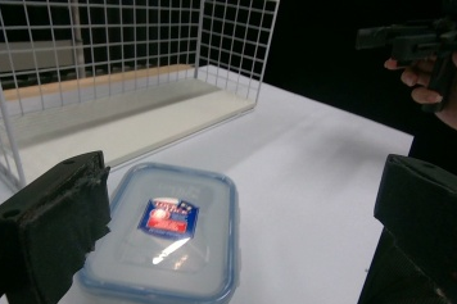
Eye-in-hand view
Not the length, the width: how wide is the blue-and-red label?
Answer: Maybe 4 cm.
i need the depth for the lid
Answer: Its depth is about 16 cm.
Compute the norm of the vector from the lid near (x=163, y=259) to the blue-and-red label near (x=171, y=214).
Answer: Around 4 cm, point to point.
